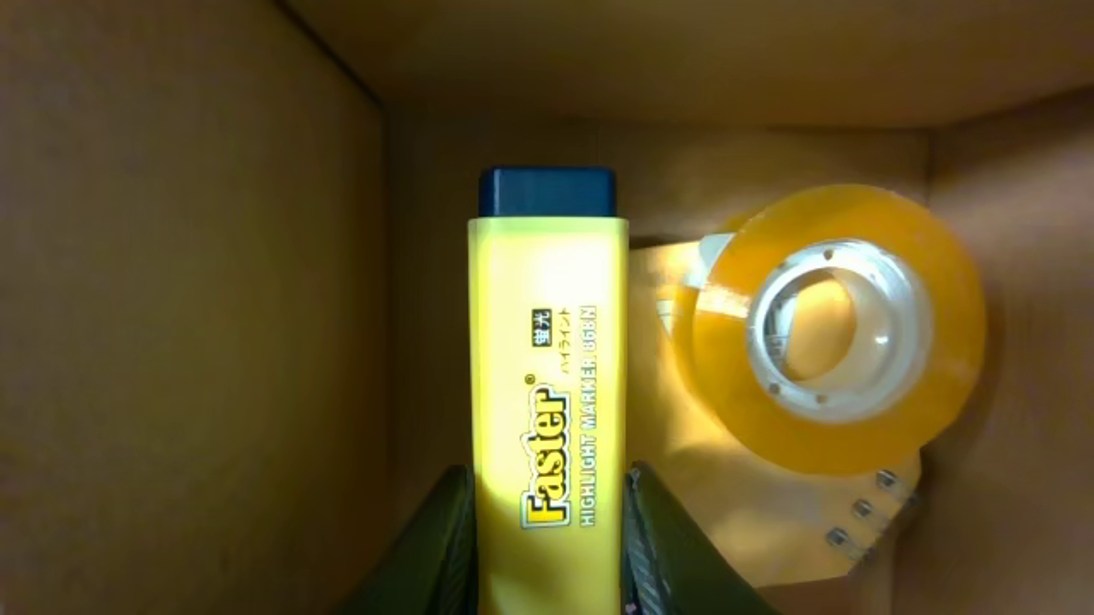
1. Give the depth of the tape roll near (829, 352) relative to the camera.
Roughly 111 millimeters.
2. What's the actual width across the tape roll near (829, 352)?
Looks like 54 millimeters.
